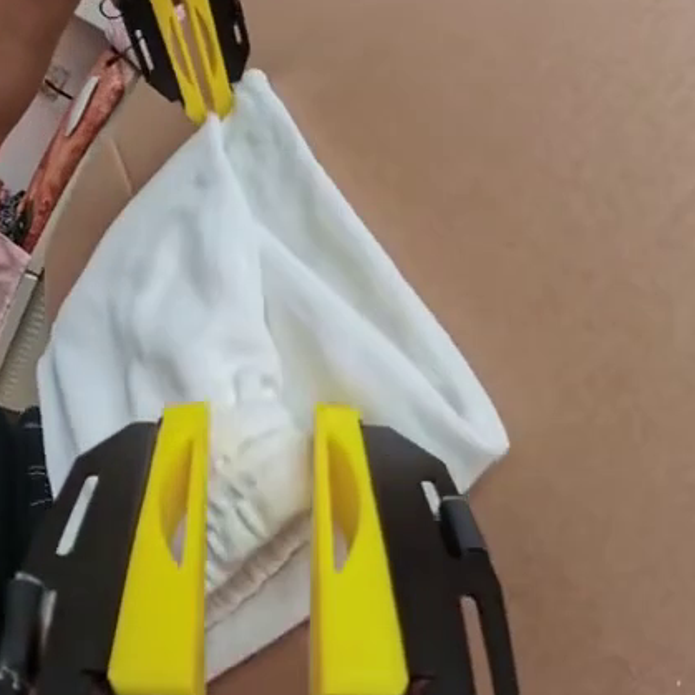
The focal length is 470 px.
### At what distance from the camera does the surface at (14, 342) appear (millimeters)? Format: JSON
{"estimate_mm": 1453}

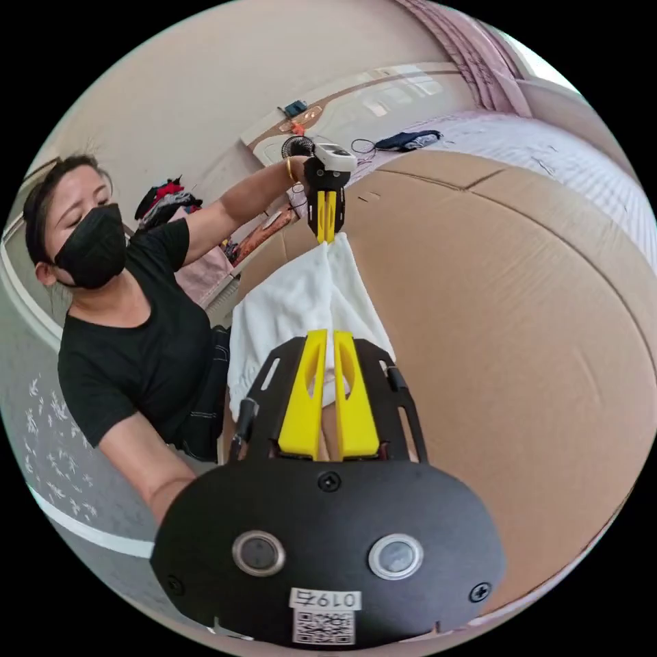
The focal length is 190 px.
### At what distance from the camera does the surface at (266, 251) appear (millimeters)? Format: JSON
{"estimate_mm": 1028}

